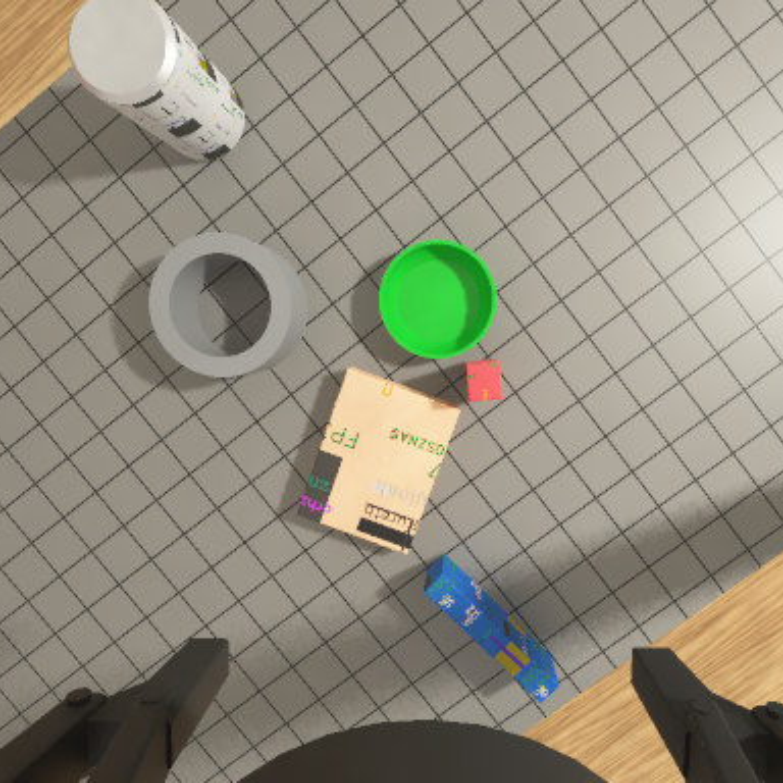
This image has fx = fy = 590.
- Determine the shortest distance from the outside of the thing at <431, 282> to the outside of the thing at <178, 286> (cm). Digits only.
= 6
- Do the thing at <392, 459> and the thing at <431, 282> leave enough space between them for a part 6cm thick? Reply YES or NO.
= NO.
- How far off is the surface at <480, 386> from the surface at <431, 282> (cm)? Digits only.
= 10
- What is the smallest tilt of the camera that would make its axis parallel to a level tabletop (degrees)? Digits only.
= 82
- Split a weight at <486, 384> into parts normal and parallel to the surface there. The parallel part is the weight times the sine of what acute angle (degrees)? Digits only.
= 0
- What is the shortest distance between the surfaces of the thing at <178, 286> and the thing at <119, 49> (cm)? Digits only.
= 7
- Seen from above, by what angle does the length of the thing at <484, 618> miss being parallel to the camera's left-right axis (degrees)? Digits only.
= 44
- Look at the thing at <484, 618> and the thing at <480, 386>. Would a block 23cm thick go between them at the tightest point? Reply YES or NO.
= NO.
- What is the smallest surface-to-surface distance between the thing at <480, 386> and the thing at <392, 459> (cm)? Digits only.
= 1
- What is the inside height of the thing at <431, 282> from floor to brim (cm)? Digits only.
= 2
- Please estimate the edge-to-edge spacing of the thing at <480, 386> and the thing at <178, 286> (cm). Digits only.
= 13
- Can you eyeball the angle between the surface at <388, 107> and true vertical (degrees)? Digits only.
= 90
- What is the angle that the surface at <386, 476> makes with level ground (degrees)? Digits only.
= 0
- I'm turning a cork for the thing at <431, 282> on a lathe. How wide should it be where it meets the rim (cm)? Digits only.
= 8
